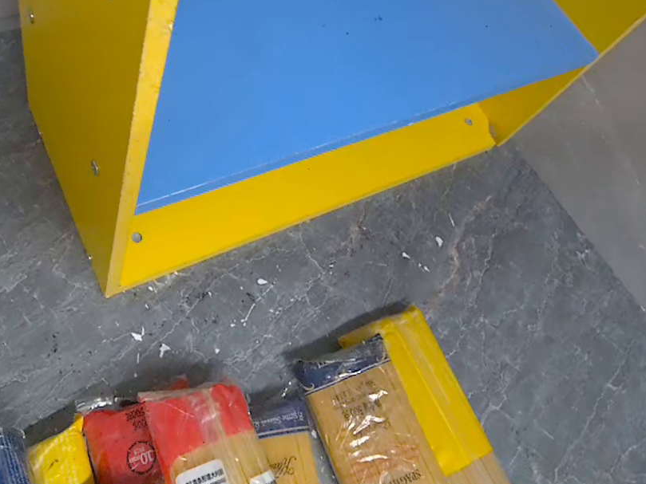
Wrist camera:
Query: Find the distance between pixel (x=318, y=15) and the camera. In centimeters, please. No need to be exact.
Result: Approximately 46 cm.
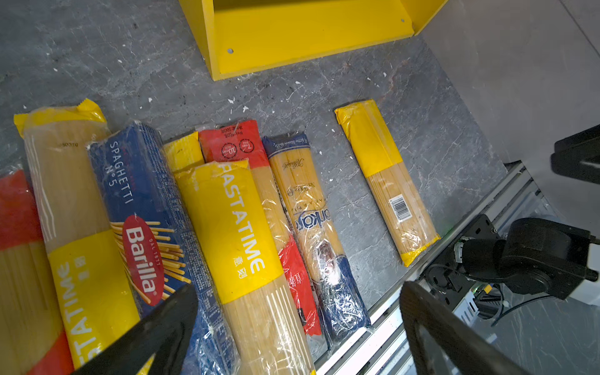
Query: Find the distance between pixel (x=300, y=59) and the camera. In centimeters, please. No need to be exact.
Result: Approximately 39 cm.
